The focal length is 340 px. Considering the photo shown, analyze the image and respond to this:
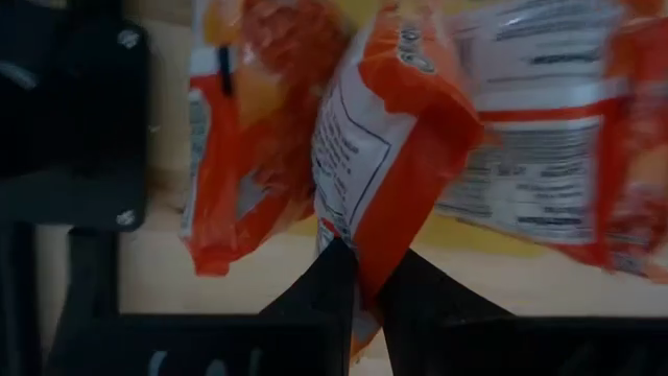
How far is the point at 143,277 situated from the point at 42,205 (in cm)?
8.2

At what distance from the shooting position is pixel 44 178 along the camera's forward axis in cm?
18.8

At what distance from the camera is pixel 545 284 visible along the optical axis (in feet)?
0.974

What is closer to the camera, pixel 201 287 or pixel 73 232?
pixel 73 232

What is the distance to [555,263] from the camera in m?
0.292

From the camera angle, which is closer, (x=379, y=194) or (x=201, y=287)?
(x=379, y=194)

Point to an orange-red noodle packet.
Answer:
[391, 137]

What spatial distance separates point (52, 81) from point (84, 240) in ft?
0.326

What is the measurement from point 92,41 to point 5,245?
0.148 metres

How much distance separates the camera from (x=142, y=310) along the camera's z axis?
0.262 metres

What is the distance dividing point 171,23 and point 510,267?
314mm

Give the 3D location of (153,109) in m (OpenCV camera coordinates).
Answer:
(-0.121, -0.054, 0.221)

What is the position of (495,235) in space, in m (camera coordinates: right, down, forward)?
(0.130, 0.036, 0.277)

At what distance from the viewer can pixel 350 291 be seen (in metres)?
0.071

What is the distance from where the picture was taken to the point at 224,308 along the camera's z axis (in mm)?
269

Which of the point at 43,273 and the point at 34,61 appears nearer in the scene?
the point at 34,61

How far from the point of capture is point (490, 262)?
284 millimetres

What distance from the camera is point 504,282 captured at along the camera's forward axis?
0.292m
